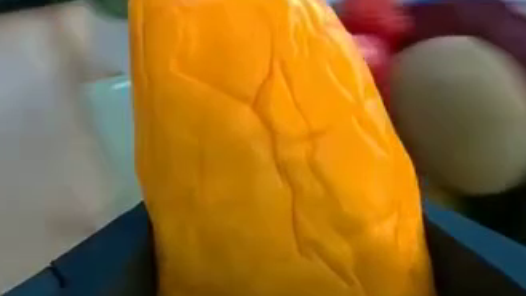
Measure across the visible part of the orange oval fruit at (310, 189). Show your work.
Actual size ≈ 4.7 cm
Edges: (147, 209), (415, 177)
Apparent size = sqrt((415 - 147)^2 + (209 - 177)^2) = 270 px
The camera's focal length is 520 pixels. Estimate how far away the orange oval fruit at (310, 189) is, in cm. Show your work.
Depth = focal length * actual size / apparent size = 520 * 4.7 / 270 = 9.1 cm
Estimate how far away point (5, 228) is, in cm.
41.6
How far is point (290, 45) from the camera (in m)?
0.090
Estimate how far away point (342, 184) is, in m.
0.083
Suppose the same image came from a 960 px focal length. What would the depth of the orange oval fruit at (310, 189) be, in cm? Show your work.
Depth = focal length * actual size / apparent size = 960 * 4.7 / 270 = 16.7 cm
